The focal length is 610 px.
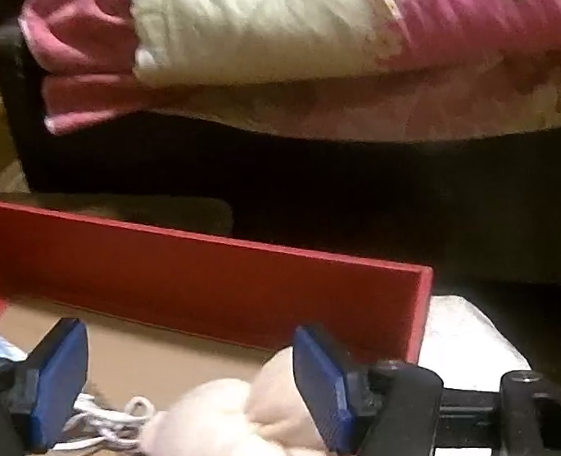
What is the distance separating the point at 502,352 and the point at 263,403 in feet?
0.54

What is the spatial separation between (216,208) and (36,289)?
0.513 feet

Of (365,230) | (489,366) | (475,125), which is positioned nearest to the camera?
(489,366)

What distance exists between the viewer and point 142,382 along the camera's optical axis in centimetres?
32.9

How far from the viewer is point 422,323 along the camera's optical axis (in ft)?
0.87

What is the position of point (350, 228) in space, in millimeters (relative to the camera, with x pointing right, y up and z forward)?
(55, 0, 481)

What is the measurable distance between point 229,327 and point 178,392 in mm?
49

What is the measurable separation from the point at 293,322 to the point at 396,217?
6.66 inches

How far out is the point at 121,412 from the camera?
301 millimetres

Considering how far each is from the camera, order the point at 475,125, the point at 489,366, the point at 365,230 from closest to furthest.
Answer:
the point at 489,366, the point at 475,125, the point at 365,230

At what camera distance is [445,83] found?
15.57 inches

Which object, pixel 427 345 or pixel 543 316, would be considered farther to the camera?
pixel 543 316

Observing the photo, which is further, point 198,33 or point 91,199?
point 91,199

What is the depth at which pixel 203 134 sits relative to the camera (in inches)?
17.70

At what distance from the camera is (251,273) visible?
32.8cm

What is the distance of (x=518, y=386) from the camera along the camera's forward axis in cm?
9.1

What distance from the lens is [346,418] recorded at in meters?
0.09

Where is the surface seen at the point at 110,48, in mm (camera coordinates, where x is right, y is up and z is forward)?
(-125, 134, 430)

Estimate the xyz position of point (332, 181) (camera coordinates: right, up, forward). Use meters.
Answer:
(0.040, 0.035, 0.458)

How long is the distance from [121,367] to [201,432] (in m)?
0.11

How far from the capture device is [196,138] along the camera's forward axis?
1.481 feet

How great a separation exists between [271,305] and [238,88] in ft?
0.55

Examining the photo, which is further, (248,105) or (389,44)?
(248,105)
